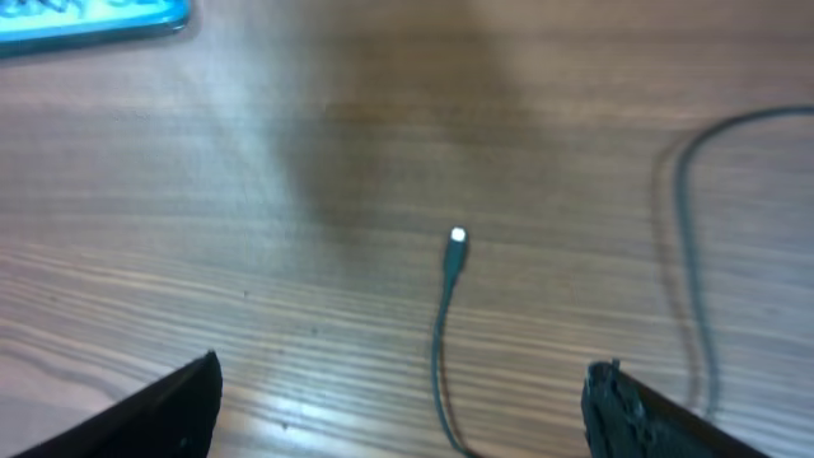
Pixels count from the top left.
Operator: Vertical offset of the phone at (43,24) w.r.t. gripper axis, tool frame.
Robot: The phone at (43,24) is 8.4 centimetres up.
Operator: How far away along the pointing direction is the phone at (43,24) from the gripper fingertips?
Robot: 31.3 centimetres in the pointing direction.
Operator: Does the phone at (43,24) lie on the left-hand or right-hand side of the gripper?
Robot: Pretty sure it's left.
